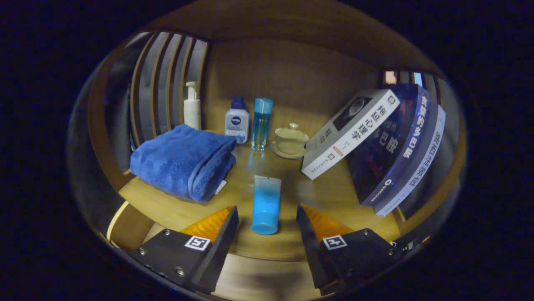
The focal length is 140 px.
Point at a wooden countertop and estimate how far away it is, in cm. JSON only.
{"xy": [325, 196], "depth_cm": 22.5}
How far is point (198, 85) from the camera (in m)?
0.27
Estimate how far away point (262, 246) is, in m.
0.13
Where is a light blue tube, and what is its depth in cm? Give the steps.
Pixel: (266, 205)
Opposite edges: (252, 204), (279, 206)
Size in the image = sqrt((279 - 252)^2 + (206 - 204)^2) = 27 px
Real size: about 3.3 cm
Depth = focal length * real size / size in the image = 140 * 3.3 / 27 = 17.1 cm
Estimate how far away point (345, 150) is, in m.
0.21
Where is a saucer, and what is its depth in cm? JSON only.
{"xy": [290, 156], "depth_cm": 30.9}
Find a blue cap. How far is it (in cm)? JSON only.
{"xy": [238, 103], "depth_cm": 29.6}
